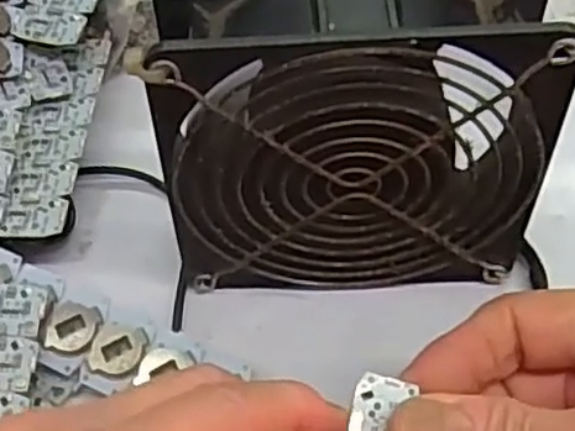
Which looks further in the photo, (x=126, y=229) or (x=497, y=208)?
(x=126, y=229)

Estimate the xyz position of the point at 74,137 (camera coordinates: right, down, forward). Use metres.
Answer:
(-0.085, -0.031, 0.319)

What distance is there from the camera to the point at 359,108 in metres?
0.228

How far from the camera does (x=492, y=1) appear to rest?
24.0cm

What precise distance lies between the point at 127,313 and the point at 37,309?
0.102 ft

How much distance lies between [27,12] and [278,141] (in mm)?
157

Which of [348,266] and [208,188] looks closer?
[208,188]

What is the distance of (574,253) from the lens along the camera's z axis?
312 millimetres

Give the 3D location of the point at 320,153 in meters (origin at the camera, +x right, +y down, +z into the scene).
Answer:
(0.010, -0.019, 0.243)

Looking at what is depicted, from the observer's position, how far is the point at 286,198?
259 millimetres

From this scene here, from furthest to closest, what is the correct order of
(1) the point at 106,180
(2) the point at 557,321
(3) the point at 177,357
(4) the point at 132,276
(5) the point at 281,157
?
(1) the point at 106,180
(4) the point at 132,276
(3) the point at 177,357
(5) the point at 281,157
(2) the point at 557,321

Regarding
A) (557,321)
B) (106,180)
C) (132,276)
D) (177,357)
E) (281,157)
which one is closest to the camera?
(557,321)

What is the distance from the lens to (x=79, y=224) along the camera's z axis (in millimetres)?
324

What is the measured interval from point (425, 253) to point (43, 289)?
0.433 feet

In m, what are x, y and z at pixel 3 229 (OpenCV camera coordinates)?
(-0.104, 0.005, 0.291)

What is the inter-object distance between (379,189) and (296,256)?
0.044 m

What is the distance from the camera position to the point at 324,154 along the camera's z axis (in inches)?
9.59

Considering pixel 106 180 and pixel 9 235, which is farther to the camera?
pixel 106 180

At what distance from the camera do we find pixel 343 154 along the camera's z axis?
0.803 ft

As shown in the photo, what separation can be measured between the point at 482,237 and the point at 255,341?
0.283 ft

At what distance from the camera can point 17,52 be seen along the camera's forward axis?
0.328 m

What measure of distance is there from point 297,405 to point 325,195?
3.21 inches

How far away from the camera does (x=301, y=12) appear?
22.3cm
